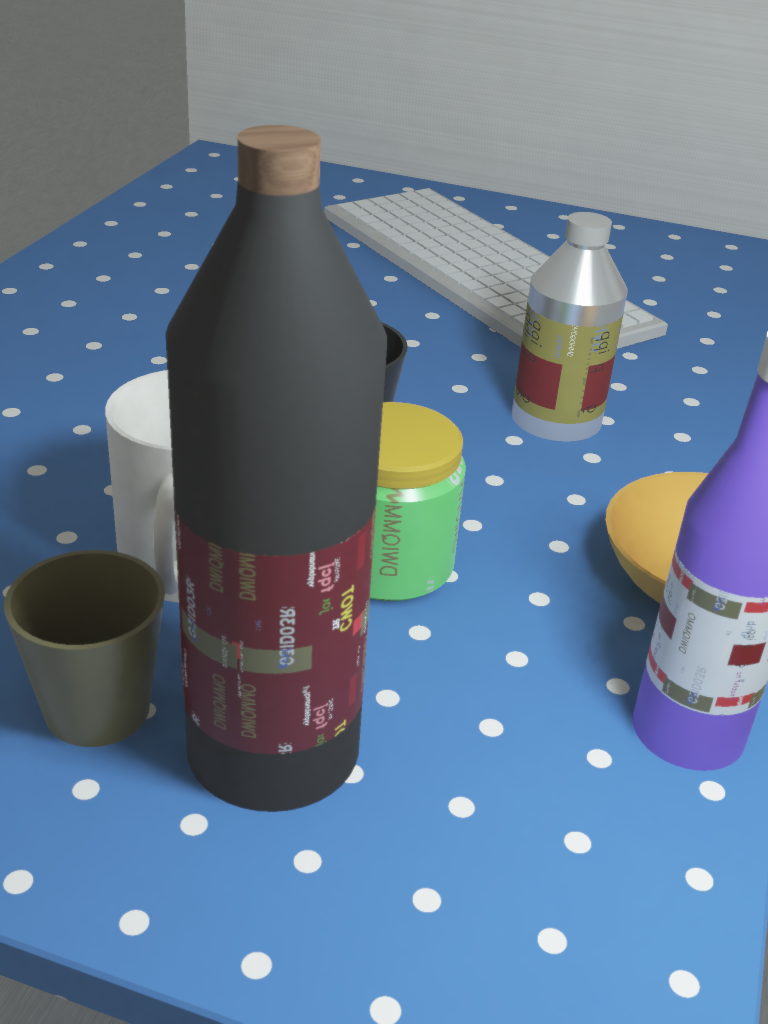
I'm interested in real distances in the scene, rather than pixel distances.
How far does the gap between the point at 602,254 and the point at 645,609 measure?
10.01 inches

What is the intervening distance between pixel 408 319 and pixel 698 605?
524 millimetres

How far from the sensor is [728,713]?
582 mm

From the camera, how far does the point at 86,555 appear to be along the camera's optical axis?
599mm

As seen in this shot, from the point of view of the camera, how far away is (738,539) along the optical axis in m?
0.53

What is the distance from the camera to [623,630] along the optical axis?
0.69 m

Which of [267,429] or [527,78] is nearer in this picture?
[267,429]

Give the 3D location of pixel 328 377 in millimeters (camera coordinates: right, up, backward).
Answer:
(-21, 50, -438)

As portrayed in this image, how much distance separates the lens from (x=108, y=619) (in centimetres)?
61.7

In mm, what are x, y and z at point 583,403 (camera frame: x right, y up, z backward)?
(144, 78, -849)

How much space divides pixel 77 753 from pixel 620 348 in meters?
0.60

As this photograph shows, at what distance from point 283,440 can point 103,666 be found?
0.17 metres

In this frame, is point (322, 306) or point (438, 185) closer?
point (322, 306)

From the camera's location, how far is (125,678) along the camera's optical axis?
568 mm

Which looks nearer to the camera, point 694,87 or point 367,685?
point 367,685

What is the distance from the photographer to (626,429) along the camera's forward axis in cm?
88.5

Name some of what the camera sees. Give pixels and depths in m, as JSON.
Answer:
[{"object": "keyboard", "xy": [464, 259], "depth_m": 1.093}]

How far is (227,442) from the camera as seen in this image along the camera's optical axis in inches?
17.71
